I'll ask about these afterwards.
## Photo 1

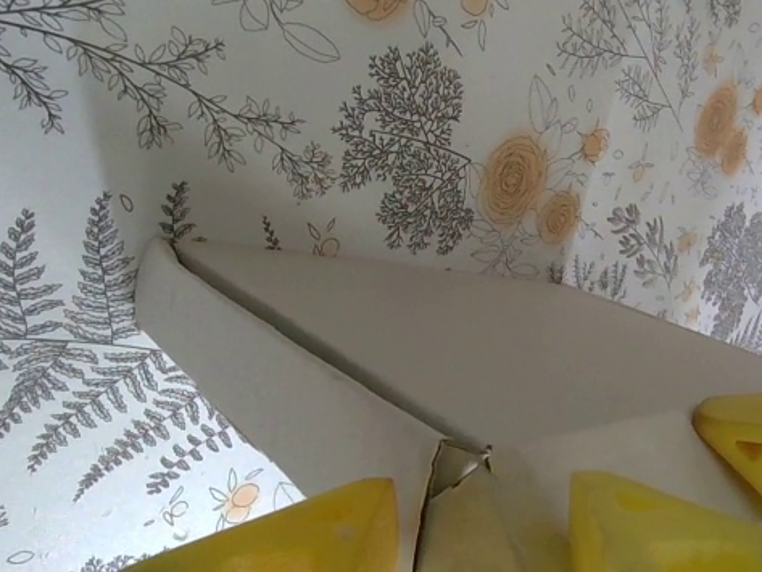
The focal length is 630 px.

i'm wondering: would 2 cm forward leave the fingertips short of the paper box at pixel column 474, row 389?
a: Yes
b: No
a
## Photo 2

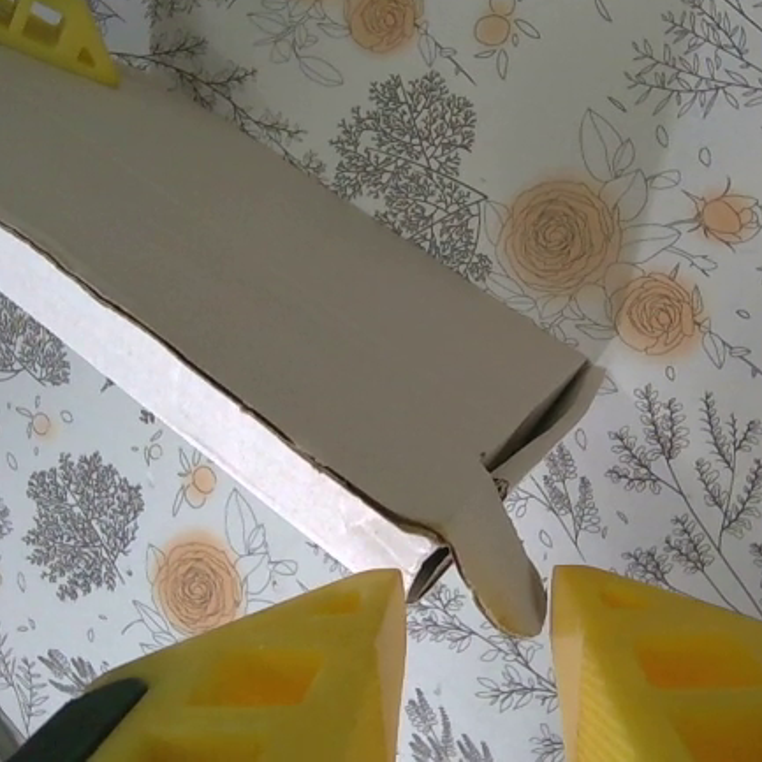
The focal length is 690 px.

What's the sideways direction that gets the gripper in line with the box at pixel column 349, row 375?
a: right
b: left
b
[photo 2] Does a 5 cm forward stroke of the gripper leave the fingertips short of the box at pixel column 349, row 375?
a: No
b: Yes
a
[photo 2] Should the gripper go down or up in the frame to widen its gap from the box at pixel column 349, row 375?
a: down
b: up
a
